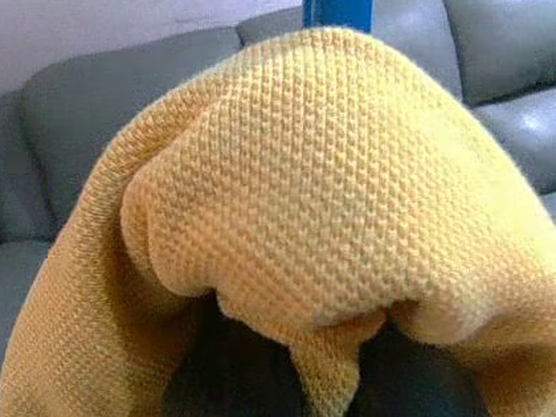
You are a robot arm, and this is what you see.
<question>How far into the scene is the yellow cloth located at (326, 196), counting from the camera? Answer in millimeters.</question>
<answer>Around 58mm</answer>
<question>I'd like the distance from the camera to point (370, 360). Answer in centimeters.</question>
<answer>Around 6cm</answer>
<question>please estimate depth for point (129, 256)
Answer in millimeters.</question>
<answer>Around 70mm</answer>
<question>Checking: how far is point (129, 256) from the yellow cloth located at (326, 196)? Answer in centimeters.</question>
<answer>Around 3cm</answer>
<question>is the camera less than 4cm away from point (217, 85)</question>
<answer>Nope</answer>
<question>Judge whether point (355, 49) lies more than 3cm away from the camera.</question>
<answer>Yep</answer>
